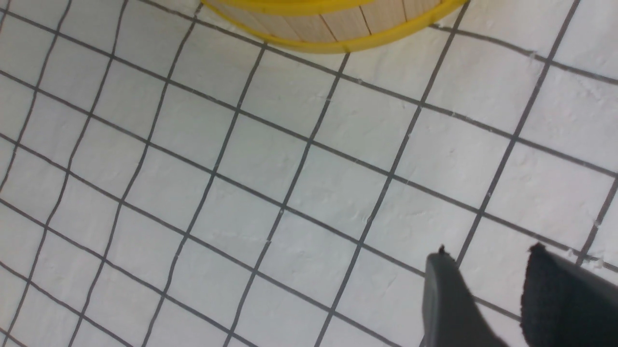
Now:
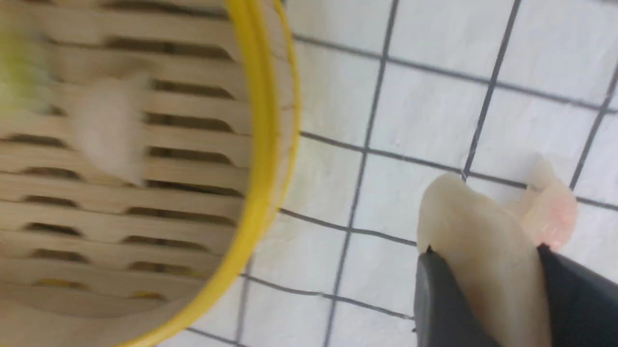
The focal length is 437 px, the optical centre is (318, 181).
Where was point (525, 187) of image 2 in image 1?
out of view
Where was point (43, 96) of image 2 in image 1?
out of view
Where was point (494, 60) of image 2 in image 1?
out of view
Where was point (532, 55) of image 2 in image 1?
out of view
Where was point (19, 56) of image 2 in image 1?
out of view
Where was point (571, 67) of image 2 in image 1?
out of view
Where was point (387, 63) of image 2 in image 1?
out of view
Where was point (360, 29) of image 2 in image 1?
out of view
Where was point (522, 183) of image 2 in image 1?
out of view
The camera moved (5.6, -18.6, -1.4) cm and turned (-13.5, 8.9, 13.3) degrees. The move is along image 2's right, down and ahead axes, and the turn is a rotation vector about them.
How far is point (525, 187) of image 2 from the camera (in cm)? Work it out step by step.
In image 1: out of view, so can't triangulate
Depth by eye ≈ 20.0 cm
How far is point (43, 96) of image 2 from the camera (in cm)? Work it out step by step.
In image 1: out of view, so can't triangulate
Depth by eye ≈ 18.1 cm
